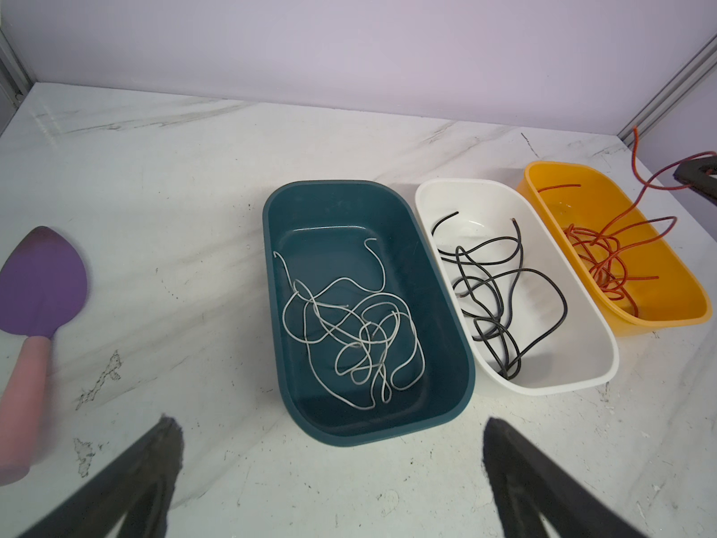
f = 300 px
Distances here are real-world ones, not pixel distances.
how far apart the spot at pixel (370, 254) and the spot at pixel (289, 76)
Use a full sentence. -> Going straight from the spot at pixel (370, 254) to the spot at pixel (289, 76) covers 13.4 inches.
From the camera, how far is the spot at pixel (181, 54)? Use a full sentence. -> The spot at pixel (181, 54) has a depth from the camera of 17.4 inches.
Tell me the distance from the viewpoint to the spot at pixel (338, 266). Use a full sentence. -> The distance between the lens and the spot at pixel (338, 266) is 14.0 inches.
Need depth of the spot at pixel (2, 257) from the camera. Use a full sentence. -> Judging by eye, the spot at pixel (2, 257) is 10.6 inches from the camera.
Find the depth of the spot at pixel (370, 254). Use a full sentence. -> Along the camera's viewing axis, the spot at pixel (370, 254) is 14.7 inches out.
